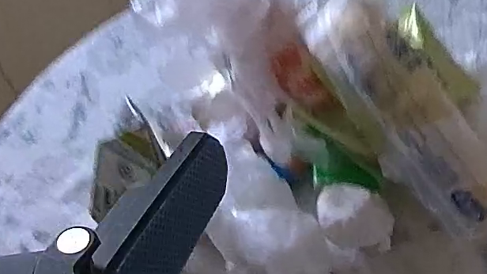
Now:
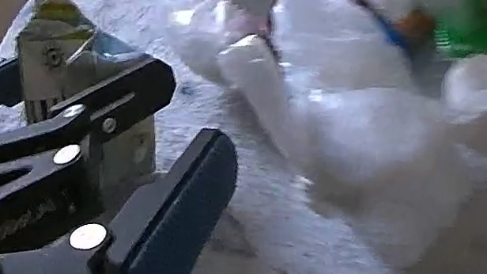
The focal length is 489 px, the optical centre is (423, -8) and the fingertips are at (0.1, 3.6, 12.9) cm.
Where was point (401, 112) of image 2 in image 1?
[286, 221]
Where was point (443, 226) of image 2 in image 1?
out of view
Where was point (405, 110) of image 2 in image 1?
[288, 220]
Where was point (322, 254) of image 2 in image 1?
out of view
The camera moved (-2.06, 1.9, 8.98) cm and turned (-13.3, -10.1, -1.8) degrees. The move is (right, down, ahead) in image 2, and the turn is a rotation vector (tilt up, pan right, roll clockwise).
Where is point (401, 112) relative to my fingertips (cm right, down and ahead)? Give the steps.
Same point in image 1: (286, 221)
Lens distortion: too large to triangulate
Depth by eye ≈ 13.0 cm
Right of the camera = (x - centre x) × depth / focal length = (401 - 423) × 13.0 / 489 = -0.6 cm
Down from the camera = (y - centre y) × depth / focal length = (112 - (-8)) × 13.0 / 489 = 3.2 cm
From the fingertips = (right, down, depth) - fingertips = (-0.6, 3.2, 13.0) - (0.1, 3.6, 12.9) = (-0.7, -0.4, 0.1) cm
Would the fingertips close on that exact spot? yes
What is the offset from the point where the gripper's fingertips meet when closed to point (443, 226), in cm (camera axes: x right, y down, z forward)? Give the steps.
Same point in image 1: out of view, so can't triangulate
Depth by eye ≈ 13.9 cm
Right of the camera ≈ 0.6 cm
Down from the camera ≈ 7.2 cm
From the fingertips = (right, down, depth) - fingertips = (0.6, 7.2, 13.9) - (0.1, 3.6, 12.9) = (0.5, 3.6, 1.0) cm
Would the fingertips close on that exact spot? no
